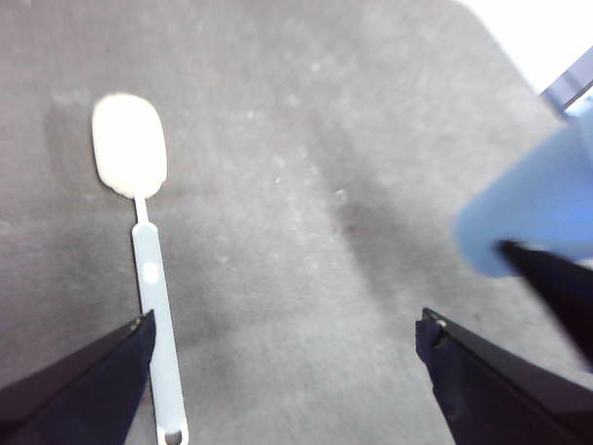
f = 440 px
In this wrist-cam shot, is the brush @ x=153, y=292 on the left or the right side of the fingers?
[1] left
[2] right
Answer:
[1] left
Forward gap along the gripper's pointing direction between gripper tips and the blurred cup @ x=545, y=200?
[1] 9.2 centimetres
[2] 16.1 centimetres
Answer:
[1] 9.2 centimetres
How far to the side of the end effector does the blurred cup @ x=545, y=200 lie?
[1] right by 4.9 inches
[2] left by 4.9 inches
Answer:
[1] right by 4.9 inches
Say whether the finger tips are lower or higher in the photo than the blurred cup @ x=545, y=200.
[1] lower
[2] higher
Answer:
[1] lower
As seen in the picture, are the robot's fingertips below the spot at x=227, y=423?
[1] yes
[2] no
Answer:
[2] no
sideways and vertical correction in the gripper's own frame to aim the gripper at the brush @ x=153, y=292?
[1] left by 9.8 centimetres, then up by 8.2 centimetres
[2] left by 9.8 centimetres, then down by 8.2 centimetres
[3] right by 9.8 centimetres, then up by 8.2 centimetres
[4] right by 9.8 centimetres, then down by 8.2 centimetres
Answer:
[2] left by 9.8 centimetres, then down by 8.2 centimetres
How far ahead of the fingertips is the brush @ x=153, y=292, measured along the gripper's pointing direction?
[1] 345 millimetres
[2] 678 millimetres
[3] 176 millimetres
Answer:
[3] 176 millimetres
